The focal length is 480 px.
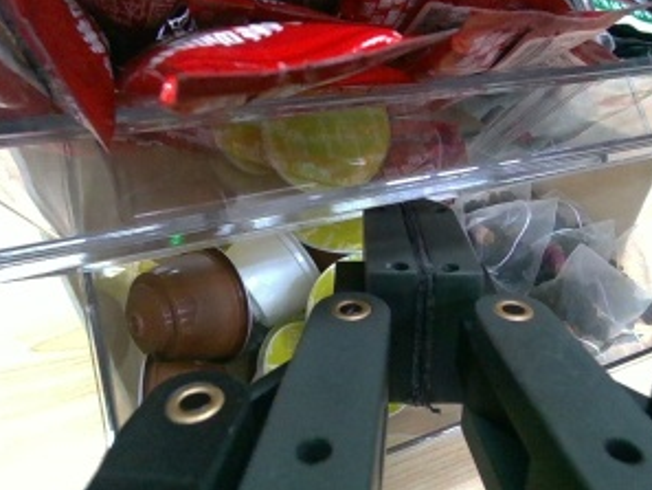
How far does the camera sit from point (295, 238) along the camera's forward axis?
0.20m

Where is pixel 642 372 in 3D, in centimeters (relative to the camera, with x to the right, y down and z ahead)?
(19.4, 7.8, 27.2)

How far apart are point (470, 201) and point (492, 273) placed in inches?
1.49

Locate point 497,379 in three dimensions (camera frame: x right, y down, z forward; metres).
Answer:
(0.024, 0.019, 0.065)

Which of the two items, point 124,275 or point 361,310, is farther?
point 124,275

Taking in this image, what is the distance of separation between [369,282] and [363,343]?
20 mm

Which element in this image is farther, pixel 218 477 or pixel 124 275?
pixel 124 275

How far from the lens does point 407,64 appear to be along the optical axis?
3.29 inches

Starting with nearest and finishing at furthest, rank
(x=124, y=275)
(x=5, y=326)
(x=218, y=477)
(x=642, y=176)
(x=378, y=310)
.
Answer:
1. (x=218, y=477)
2. (x=378, y=310)
3. (x=124, y=275)
4. (x=642, y=176)
5. (x=5, y=326)

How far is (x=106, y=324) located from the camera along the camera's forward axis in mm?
171

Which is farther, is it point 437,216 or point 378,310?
point 437,216

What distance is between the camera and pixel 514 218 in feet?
0.75

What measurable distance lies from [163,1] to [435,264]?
2.44 inches

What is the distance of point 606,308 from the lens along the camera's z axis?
20.7 centimetres

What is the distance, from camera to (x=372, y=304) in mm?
79

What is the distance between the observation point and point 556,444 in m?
0.05

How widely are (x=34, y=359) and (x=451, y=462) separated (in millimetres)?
223

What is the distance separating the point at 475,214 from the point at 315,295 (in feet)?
0.31

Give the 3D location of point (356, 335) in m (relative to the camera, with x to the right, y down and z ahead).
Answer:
(0.005, 0.013, 0.071)

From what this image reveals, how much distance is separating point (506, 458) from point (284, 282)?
0.14 meters

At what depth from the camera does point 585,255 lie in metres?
0.20

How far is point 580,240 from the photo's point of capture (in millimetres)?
234

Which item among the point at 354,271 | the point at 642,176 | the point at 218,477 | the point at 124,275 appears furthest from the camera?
the point at 642,176
